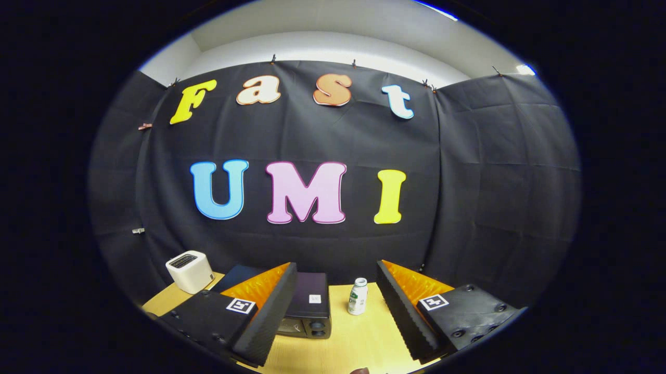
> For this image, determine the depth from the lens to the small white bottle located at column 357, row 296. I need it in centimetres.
44.0 cm
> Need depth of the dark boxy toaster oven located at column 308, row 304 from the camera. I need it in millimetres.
332 mm
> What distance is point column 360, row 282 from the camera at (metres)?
0.453 m
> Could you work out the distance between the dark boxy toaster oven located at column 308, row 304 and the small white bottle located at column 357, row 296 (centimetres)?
18.2 cm
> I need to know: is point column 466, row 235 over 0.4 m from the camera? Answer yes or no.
yes
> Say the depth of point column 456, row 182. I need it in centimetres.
83.6 cm
